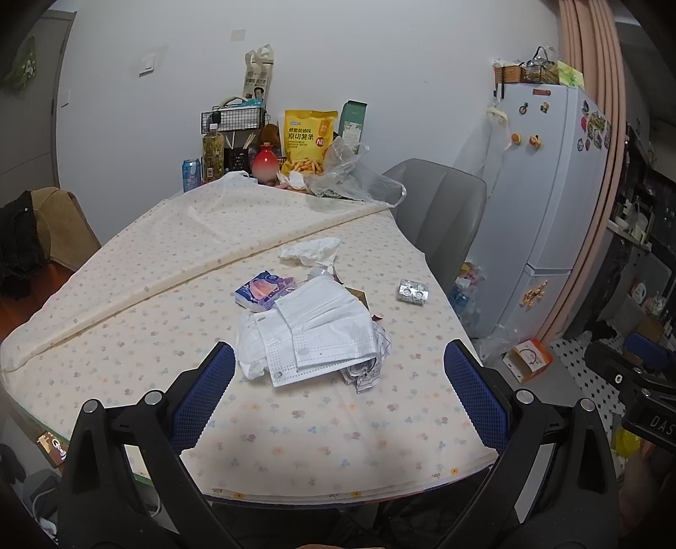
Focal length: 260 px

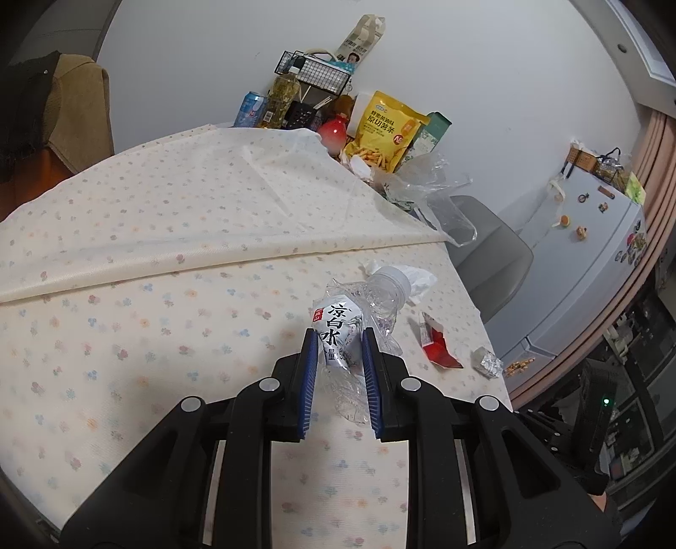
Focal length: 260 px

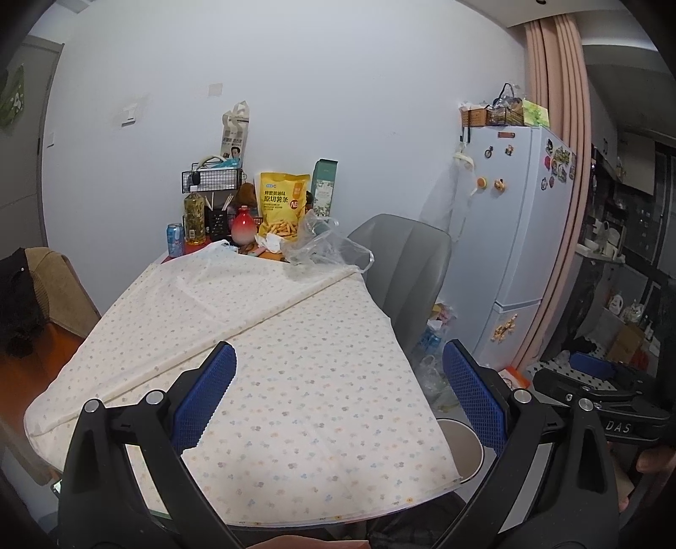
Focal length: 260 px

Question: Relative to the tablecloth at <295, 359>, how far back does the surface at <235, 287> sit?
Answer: around 8.1 in

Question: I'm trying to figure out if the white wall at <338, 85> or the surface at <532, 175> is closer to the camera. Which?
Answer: the surface at <532, 175>

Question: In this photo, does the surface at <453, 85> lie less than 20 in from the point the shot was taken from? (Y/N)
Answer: N

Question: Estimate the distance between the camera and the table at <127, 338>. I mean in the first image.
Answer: around 9.2 in

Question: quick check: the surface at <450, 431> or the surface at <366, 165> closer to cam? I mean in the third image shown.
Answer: the surface at <450, 431>

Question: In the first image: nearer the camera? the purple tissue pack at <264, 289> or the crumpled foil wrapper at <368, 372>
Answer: the crumpled foil wrapper

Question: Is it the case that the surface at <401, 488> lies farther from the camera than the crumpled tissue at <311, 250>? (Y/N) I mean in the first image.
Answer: N

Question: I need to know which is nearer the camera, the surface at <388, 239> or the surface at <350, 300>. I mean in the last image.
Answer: the surface at <350, 300>

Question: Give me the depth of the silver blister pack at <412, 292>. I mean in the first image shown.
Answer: around 14.0 in

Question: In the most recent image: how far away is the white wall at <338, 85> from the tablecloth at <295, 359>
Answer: around 47.3 in

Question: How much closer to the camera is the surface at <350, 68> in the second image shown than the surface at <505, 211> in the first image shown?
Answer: 13.6 in

